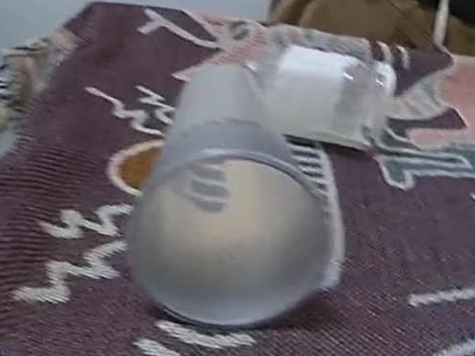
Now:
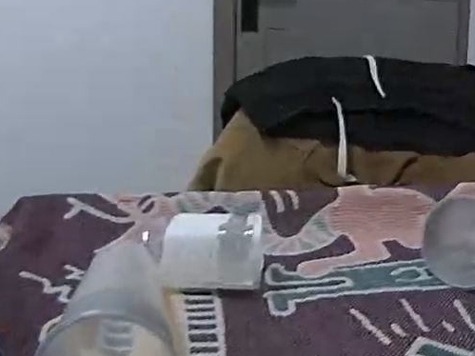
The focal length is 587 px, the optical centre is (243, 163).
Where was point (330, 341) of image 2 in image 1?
[457, 229]
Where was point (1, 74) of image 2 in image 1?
out of view
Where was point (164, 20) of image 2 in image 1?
out of view
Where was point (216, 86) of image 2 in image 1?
out of view
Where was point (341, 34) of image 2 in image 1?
out of view
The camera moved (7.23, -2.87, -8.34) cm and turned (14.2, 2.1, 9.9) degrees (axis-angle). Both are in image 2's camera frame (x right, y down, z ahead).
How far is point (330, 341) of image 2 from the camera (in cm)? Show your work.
Same point in image 1: (457, 229)
Lens distortion: too large to triangulate
Estimated depth ≈ 43.1 cm
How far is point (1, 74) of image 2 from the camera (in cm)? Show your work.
Same point in image 1: out of view, so can't triangulate
Estimated depth ≈ 177.6 cm
